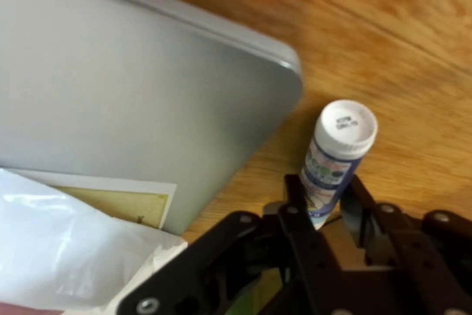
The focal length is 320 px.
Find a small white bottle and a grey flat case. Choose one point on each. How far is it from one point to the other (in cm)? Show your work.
Small white bottle: pixel (346, 131), depth ≈ 11.3 cm
Grey flat case: pixel (134, 101), depth ≈ 10.2 cm
Offset in the image plane ≈ 7.1 cm
Depth offset = 11.3 - 10.2 = 1.1 cm
Total distance = sqrt(offset in the image plane^2 + depth offset^2) = sqrt(7.1^2 + 1.1^2) = 7.2 cm
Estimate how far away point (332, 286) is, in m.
0.078
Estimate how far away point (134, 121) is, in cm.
11.0
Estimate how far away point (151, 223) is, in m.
0.181
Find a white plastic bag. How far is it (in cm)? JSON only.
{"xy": [60, 249], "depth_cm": 12.5}
